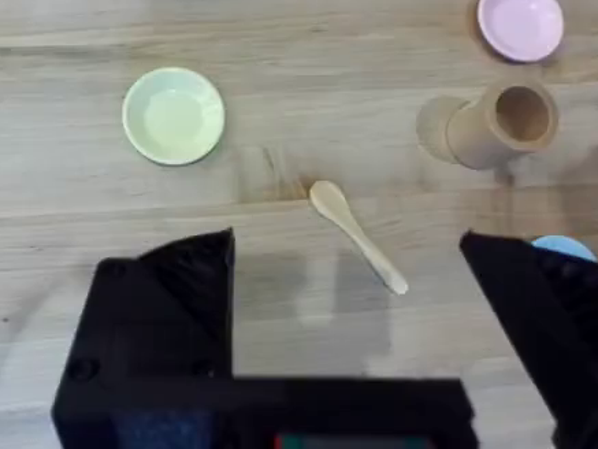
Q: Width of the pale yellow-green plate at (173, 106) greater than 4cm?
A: Yes.
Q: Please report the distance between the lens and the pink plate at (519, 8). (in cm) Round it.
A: 45cm.
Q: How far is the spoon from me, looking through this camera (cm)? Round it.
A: 40cm.
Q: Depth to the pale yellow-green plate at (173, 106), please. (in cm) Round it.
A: 40cm.
